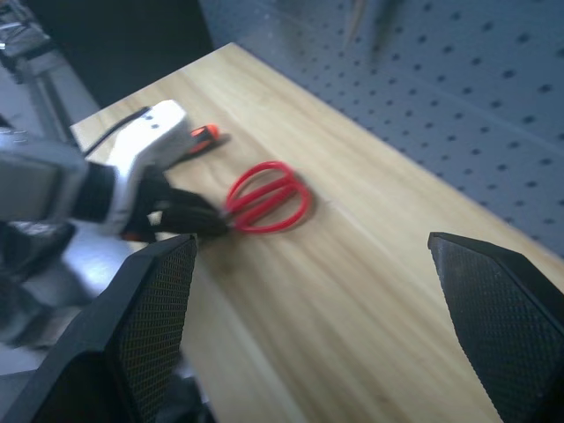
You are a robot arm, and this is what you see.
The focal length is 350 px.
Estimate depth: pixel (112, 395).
about 0.062 metres
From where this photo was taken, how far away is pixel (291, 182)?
about 0.369 metres
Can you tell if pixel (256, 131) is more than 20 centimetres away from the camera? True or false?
true
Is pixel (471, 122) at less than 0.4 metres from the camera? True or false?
true
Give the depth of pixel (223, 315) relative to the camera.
about 0.304 metres
